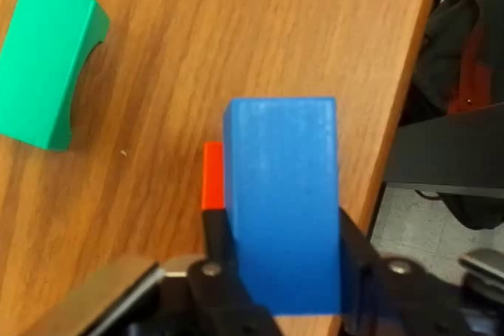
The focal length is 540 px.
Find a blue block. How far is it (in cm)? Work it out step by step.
Position in the image: (284, 199)
Endpoints: (279, 98), (285, 315)
Span in pixels = sqrt((285 - 279)^2 + (315 - 98)^2) = 217 px
True span: about 6.2 cm
Depth = focal length * true span / span in pixels = 540 * 6.2 / 217 = 15.4 cm
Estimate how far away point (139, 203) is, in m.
0.234
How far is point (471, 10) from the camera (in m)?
0.854
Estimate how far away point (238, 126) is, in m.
0.155
